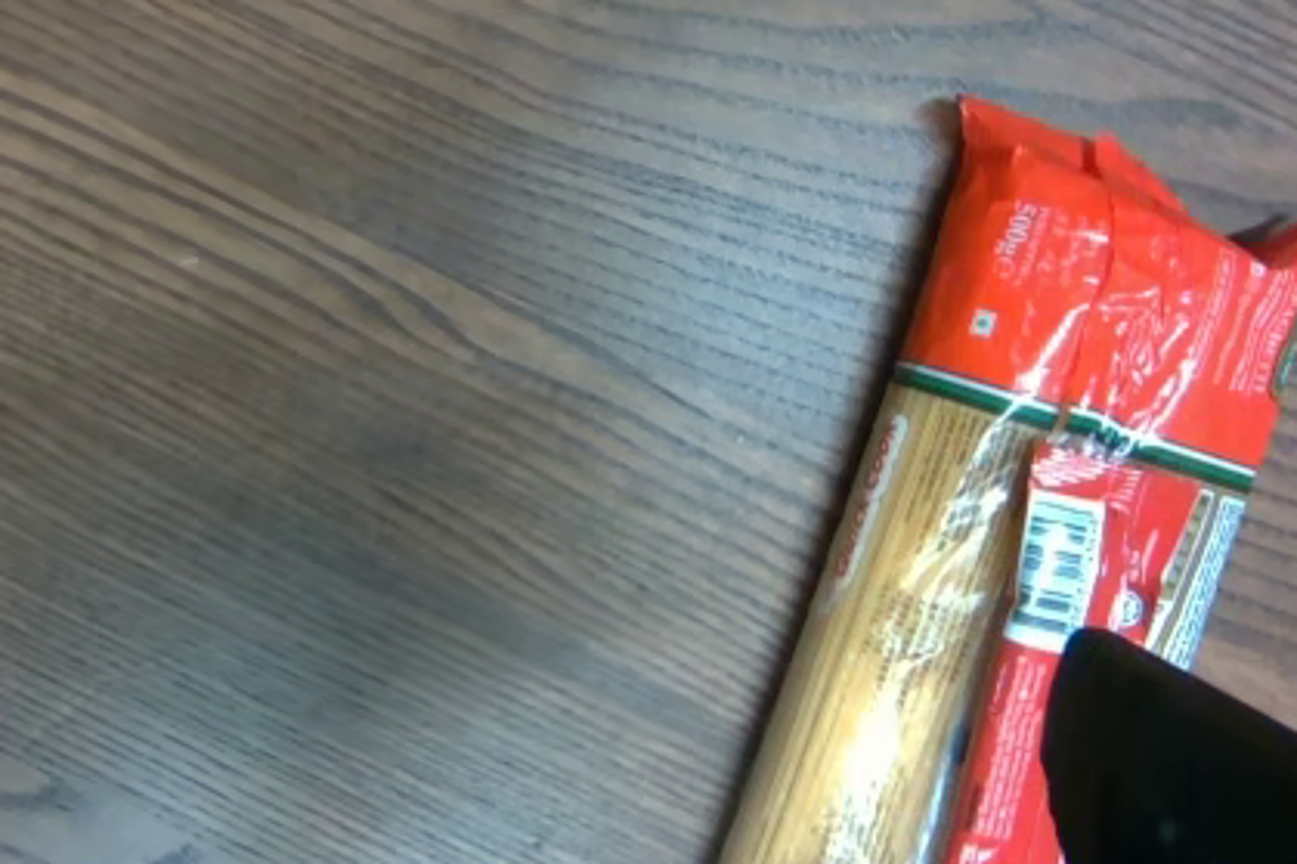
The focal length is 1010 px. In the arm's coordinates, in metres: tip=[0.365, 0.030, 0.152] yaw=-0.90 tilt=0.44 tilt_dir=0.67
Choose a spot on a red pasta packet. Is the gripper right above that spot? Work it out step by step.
Red pasta packet: at (1180, 348)
Spot straight below the gripper: (498, 452)
Gap right in the image ≈ 0.147 m
Gap up in the image ≈ 0.029 m
Image right, in the arm's axes = (cos(yaw), sin(yaw)) = (cos(-0.90), sin(-0.90)) = (0.622, -0.783)
Image up, in the arm's axes = (-sin(yaw), cos(yaw)) = (0.783, 0.622)
Move = gap right × image right + gap up × image up = 0.147 × (0.622, -0.783) + 0.029 × (0.783, 0.622) = (0.114, -0.097) m
Goal = tip + move = (0.365, 0.030) + (0.114, -0.097) = (0.479, -0.067) m
Length of the move = √(0.114² + (-0.097)²) = 0.150 m
Lined up (within 0.02 m)? 0.150 ≥ 0.02, so no
